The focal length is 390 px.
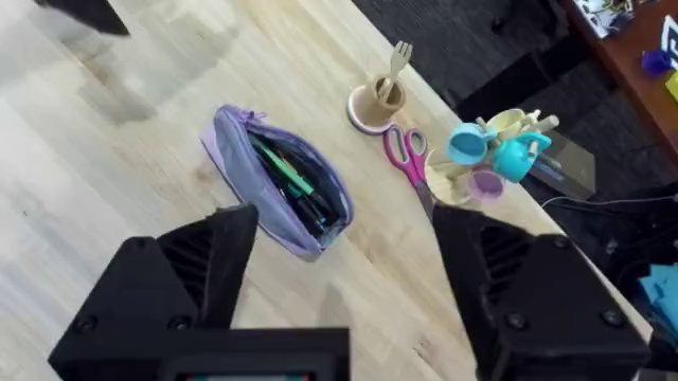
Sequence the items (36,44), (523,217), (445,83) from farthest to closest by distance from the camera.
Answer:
(445,83)
(523,217)
(36,44)

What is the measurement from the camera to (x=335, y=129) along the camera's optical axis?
58.9cm

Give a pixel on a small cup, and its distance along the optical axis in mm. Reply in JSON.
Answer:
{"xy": [377, 104], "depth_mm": 548}

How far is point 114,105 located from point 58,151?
0.273 ft

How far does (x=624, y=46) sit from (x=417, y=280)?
1103mm

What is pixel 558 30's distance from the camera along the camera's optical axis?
7.719ft

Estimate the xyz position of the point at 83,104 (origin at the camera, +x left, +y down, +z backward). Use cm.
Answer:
(31.4, -9.8, -46.7)

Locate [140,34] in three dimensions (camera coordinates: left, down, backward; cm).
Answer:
(27.2, -20.2, -51.8)

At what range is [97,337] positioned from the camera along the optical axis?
0.337 ft

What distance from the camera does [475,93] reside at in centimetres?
163.5

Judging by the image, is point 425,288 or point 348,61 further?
point 348,61

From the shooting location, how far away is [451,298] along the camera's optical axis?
0.581 meters

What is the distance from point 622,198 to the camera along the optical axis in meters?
2.186

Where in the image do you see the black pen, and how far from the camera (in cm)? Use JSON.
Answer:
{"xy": [313, 207], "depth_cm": 49.7}

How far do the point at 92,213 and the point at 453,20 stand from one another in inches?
81.62

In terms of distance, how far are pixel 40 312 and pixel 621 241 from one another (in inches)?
95.54

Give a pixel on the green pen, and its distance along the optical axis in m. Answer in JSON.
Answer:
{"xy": [282, 168], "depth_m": 0.489}

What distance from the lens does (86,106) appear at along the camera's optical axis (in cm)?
46.8

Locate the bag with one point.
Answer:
(282, 193)

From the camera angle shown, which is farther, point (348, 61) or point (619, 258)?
point (619, 258)

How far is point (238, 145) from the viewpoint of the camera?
16.91 inches
